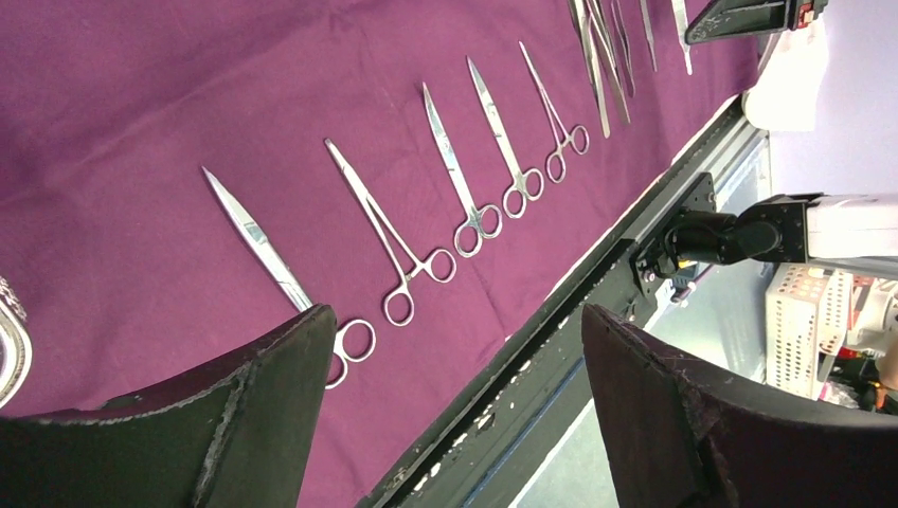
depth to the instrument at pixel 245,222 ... 26 centimeters
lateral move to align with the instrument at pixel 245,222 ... 12 centimeters to the left
